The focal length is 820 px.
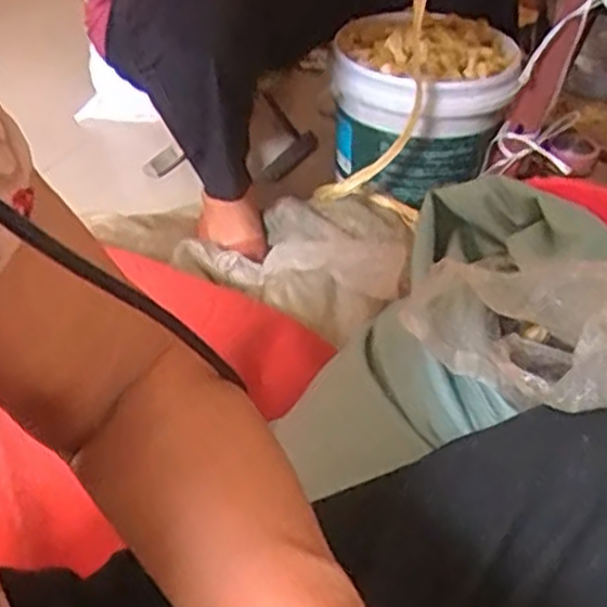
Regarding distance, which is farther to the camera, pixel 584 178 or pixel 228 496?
pixel 584 178

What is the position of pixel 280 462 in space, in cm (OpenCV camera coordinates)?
(-0.9, 6.5, 33.2)

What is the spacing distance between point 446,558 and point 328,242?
25.90 inches

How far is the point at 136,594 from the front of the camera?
0.423m

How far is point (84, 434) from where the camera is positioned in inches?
13.50

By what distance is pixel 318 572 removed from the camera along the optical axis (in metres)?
0.282

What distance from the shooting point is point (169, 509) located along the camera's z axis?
1.031 feet

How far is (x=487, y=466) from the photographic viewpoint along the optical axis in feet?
1.347

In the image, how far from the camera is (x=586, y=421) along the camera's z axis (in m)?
0.392

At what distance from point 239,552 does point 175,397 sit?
0.235 feet

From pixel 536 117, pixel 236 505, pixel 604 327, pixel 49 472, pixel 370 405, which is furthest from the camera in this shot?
pixel 536 117

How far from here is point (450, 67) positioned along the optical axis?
113.0cm

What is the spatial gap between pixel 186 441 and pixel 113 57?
94.2 centimetres

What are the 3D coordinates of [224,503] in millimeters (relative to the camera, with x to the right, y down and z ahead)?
(-30, 75, 306)

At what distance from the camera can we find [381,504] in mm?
423

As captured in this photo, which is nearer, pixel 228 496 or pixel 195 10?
pixel 228 496

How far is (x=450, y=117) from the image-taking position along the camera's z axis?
1101 millimetres

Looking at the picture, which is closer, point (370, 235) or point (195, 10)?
point (195, 10)

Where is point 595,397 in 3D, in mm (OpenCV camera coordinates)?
(144, 46, 400)

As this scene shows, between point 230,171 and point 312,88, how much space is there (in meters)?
0.784

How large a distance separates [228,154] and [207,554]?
2.396 feet

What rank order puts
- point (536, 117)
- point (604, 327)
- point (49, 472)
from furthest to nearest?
point (536, 117) > point (49, 472) > point (604, 327)

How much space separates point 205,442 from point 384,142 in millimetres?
872
